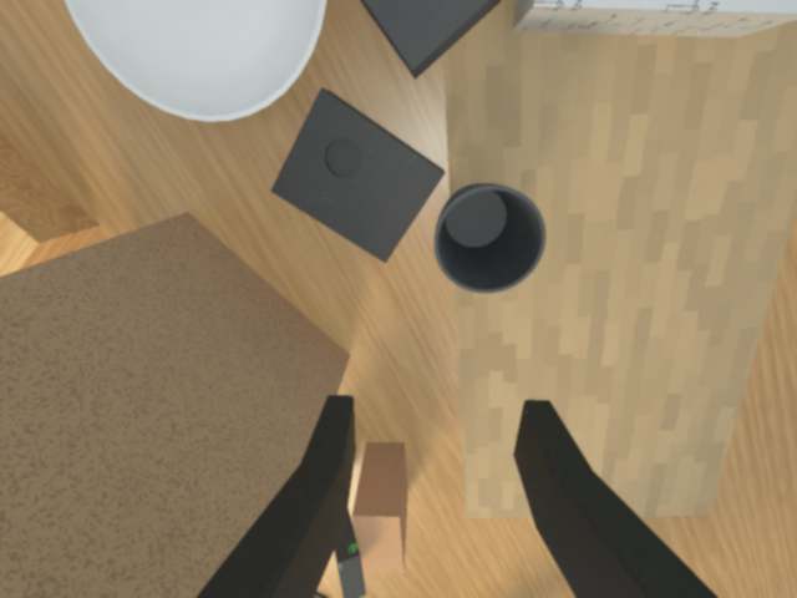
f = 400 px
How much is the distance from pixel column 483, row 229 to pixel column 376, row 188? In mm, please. Roughly 79 mm
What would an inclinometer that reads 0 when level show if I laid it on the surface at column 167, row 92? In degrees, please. Roughly 52 degrees
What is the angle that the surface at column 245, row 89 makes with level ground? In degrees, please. Roughly 39 degrees
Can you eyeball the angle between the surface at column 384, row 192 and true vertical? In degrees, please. Roughly 90 degrees
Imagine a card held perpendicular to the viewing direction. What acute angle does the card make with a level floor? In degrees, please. Roughly 23 degrees
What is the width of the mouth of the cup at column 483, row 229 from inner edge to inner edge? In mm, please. Roughly 54 mm
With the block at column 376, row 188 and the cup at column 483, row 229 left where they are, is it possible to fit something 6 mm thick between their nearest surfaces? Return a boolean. True
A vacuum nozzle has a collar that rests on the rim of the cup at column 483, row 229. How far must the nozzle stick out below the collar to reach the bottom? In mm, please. Roughly 64 mm
